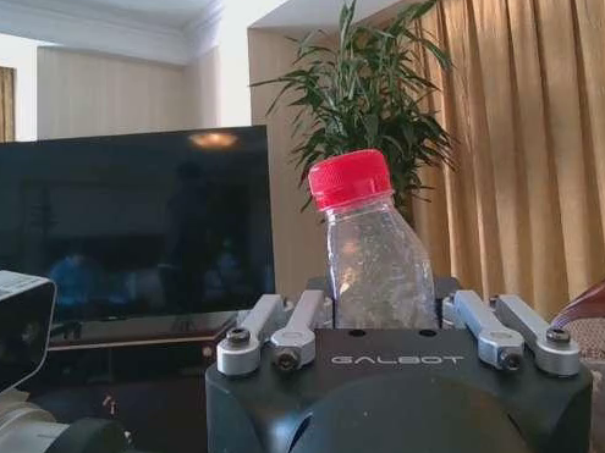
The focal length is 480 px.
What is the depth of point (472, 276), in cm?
258.1
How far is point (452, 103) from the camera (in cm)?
269.4
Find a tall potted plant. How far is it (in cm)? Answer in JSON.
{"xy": [358, 89], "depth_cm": 211.5}
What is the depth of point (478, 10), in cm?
257.3
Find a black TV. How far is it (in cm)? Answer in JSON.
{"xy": [144, 224], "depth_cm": 237.6}
